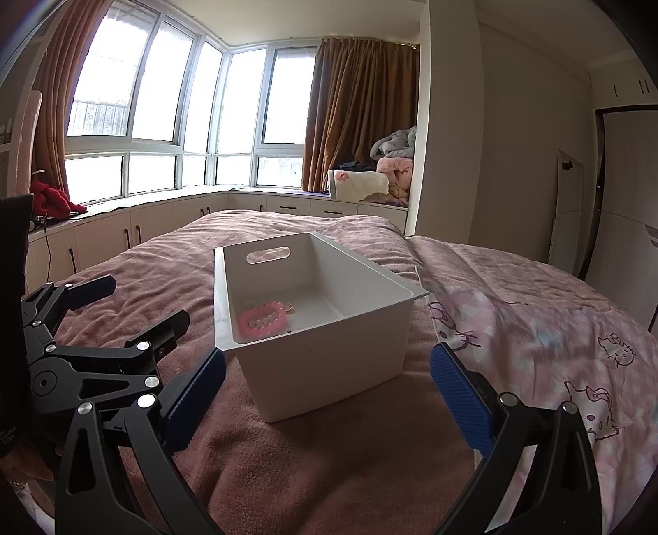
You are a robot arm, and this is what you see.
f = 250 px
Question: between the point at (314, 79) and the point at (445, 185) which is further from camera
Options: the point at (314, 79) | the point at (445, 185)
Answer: the point at (314, 79)

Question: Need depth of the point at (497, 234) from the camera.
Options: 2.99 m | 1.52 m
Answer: 1.52 m

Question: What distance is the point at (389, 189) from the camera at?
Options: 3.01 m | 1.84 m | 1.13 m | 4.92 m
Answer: 1.84 m

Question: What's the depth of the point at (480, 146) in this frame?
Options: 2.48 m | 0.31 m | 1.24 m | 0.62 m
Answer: 1.24 m

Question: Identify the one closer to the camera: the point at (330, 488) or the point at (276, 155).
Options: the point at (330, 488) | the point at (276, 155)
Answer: the point at (330, 488)

